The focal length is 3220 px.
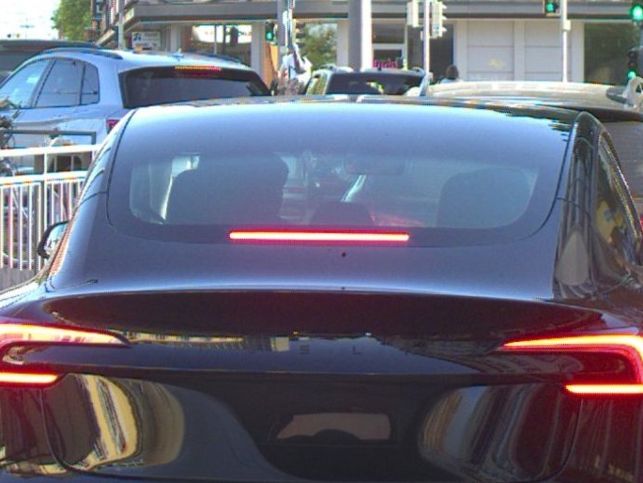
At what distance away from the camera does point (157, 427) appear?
22.7 feet

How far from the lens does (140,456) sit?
23.0 ft

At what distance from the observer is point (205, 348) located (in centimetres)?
694

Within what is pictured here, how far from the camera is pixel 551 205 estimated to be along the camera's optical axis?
274 inches

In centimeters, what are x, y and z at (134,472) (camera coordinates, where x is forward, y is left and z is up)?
(692, 40, -49)

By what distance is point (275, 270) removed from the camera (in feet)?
22.7

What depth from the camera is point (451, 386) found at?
682cm

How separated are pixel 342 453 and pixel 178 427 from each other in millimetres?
352

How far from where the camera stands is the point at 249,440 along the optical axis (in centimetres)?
692

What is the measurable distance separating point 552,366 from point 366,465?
45cm

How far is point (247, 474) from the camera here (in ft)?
22.6

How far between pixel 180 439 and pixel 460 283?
2.24 ft

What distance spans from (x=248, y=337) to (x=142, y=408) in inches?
11.0

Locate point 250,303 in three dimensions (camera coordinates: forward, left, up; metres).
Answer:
(6.92, 0.15, -0.13)

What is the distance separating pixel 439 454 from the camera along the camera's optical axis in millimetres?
6831

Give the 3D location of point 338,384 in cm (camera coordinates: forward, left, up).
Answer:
(686, -4, -30)

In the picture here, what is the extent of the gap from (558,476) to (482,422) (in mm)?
231

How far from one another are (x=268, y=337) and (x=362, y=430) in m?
0.30
